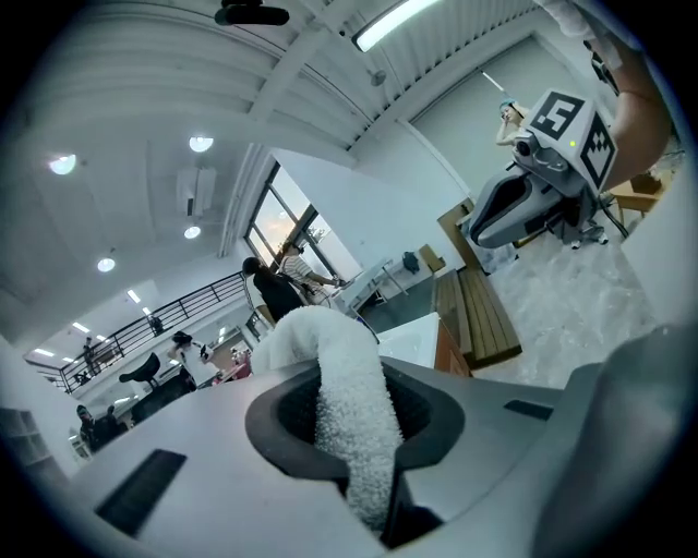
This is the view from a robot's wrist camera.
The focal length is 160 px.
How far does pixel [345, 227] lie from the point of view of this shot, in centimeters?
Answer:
345.6
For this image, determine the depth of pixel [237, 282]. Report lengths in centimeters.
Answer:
607.5
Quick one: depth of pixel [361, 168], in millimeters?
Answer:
2748
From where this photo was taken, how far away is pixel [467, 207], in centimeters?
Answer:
217.7
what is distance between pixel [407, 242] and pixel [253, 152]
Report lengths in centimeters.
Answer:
438.5
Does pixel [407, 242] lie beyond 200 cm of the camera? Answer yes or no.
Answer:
Yes
